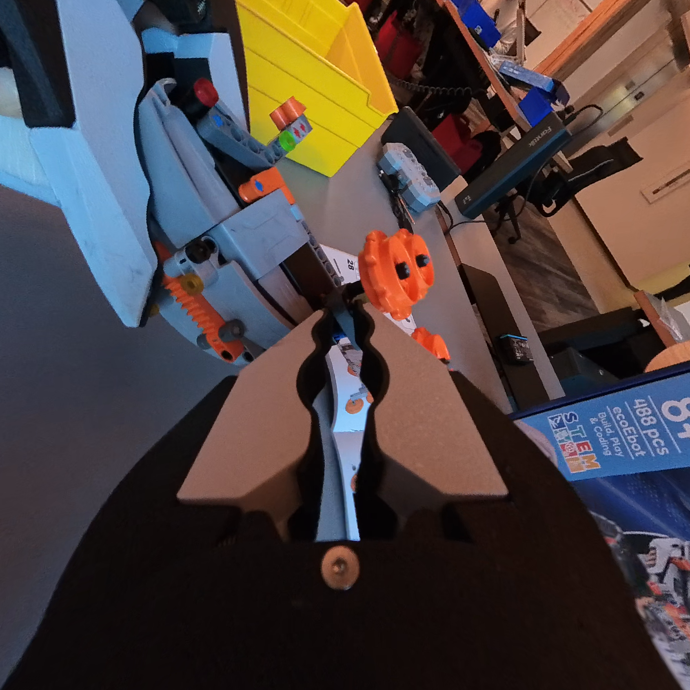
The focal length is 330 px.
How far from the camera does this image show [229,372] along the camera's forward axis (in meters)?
0.217

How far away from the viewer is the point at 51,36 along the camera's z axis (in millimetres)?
78

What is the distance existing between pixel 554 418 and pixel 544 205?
9.654 ft

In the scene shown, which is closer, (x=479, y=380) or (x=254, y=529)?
(x=254, y=529)

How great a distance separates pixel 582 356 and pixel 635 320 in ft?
0.758

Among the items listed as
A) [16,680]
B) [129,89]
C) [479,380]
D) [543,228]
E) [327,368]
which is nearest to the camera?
[16,680]

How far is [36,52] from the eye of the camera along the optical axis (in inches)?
2.99

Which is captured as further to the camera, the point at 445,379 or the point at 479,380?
the point at 479,380

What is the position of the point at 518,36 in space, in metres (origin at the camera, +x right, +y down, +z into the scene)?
(1.047, -1.848, 1.934)

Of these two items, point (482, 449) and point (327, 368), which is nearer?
point (482, 449)

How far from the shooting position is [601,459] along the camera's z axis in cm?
26.6

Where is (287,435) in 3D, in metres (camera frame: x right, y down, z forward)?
(-0.013, 0.021, 0.077)

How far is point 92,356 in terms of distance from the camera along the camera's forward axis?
17.7 cm

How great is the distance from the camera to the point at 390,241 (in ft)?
0.430

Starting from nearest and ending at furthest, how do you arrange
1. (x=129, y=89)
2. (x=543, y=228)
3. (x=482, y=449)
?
(x=482, y=449) → (x=129, y=89) → (x=543, y=228)

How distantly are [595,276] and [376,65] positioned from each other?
18.344ft

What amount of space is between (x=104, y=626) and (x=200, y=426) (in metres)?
0.039

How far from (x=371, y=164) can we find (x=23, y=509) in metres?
0.493

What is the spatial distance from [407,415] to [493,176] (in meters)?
0.596

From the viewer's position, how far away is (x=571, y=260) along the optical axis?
4226mm

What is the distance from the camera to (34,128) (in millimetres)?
86

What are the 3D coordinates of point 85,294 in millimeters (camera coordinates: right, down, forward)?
(-147, -29, 187)

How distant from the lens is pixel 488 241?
0.616 meters
